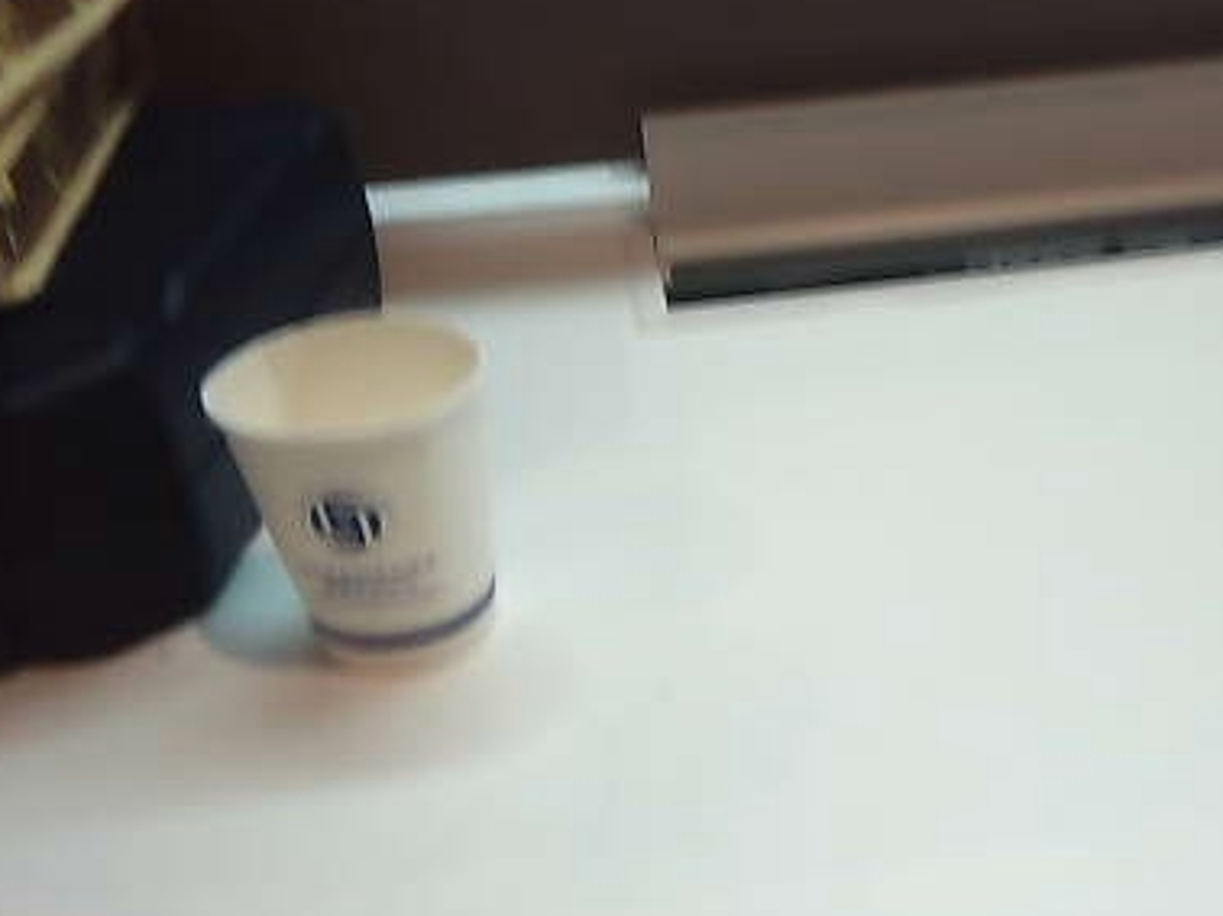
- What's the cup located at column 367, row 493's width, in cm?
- 6.0 cm
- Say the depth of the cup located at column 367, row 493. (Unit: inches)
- 15.1 in
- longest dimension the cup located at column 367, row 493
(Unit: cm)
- 9.8 cm
